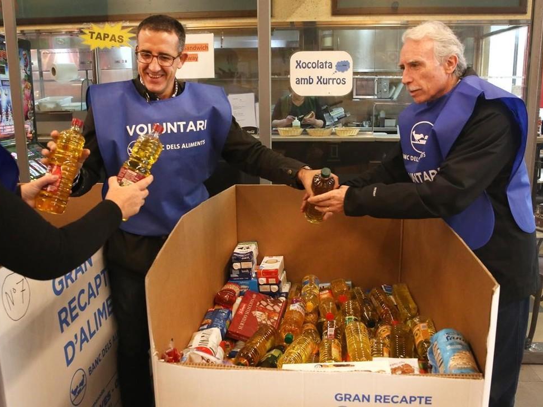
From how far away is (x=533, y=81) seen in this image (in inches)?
107

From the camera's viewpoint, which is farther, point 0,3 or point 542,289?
point 542,289

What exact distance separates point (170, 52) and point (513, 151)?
1.19 m

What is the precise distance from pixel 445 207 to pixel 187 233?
0.84 m

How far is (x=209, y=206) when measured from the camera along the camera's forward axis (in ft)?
6.45

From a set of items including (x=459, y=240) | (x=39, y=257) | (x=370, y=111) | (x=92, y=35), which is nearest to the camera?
(x=39, y=257)

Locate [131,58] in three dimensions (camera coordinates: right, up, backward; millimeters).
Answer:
(-888, 921, -3161)

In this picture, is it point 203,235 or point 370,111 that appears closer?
point 203,235

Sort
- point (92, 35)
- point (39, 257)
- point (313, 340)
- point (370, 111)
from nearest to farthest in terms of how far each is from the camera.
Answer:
point (39, 257)
point (313, 340)
point (92, 35)
point (370, 111)

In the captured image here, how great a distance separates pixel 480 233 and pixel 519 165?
0.83ft

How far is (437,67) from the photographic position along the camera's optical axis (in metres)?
1.76

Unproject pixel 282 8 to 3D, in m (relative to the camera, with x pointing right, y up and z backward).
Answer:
(0.07, 1.29, -3.33)

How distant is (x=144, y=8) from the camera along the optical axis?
324 centimetres

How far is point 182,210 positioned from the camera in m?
1.89

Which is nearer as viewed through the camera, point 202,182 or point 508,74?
point 202,182

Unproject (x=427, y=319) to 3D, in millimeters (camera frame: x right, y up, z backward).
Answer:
(552, -412, -1811)

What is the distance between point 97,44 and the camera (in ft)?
9.52

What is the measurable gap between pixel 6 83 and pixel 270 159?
222 cm

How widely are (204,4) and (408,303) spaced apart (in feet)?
7.44

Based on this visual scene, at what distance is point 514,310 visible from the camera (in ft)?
5.88

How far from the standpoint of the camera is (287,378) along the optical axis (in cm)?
109

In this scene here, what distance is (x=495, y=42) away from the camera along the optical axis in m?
3.13

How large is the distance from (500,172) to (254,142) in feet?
3.00
